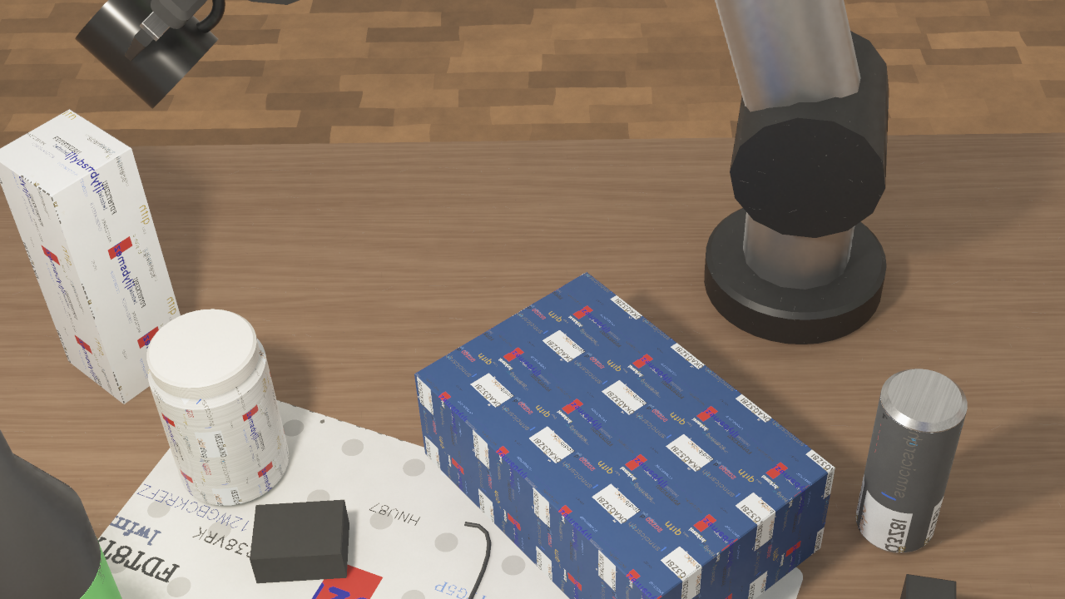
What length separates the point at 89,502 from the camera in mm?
1015

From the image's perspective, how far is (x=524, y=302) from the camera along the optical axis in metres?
1.15

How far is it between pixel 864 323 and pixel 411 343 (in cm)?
35.7

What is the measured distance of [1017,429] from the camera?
1.03 m

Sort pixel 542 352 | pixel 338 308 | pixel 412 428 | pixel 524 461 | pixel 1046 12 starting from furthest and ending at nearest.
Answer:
pixel 1046 12
pixel 338 308
pixel 412 428
pixel 542 352
pixel 524 461

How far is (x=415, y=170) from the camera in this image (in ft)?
4.18

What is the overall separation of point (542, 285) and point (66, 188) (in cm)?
39.2

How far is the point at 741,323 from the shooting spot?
3.630 ft

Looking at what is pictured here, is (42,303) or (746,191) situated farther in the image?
(42,303)

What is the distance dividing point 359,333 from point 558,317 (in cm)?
19.8

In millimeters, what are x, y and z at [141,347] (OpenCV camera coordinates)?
(-295, 36, 1068)

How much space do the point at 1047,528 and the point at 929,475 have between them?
13.3 centimetres

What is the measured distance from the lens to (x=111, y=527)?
998 mm

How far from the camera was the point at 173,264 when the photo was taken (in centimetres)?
119.5

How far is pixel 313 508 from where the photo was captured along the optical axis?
3.174 feet

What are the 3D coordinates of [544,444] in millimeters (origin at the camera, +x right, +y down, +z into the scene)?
(8, 95, 925)

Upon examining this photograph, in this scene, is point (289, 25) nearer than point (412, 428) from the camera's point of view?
No

